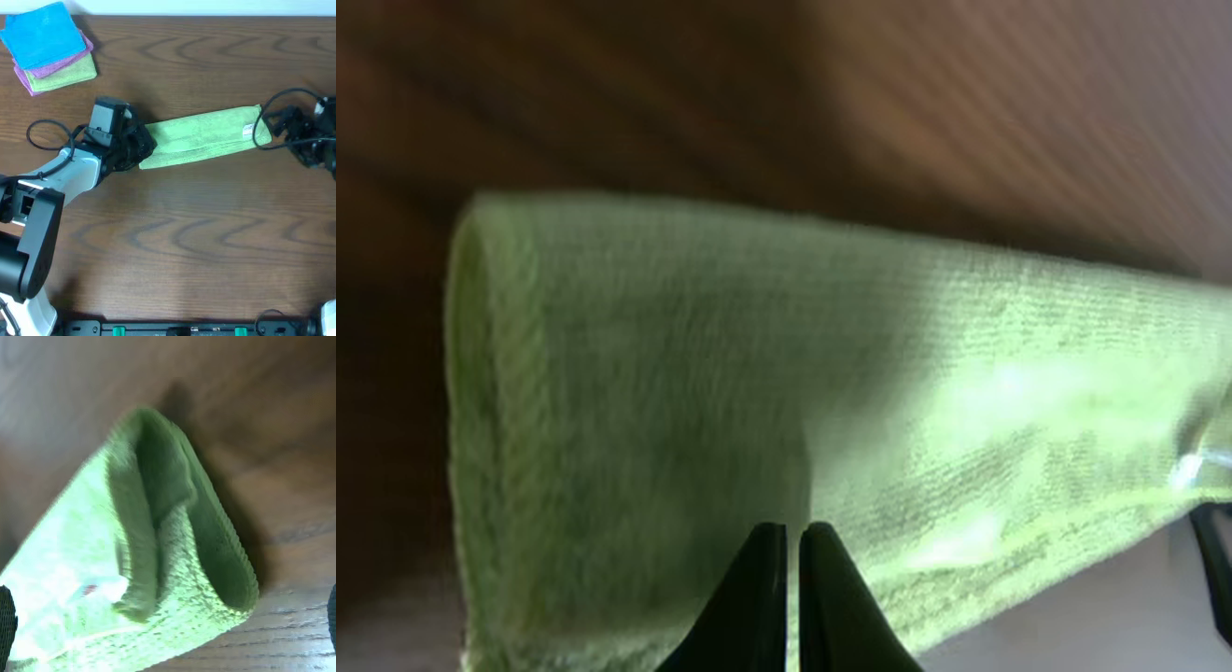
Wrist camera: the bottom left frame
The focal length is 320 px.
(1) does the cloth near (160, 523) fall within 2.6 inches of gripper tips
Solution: Yes.
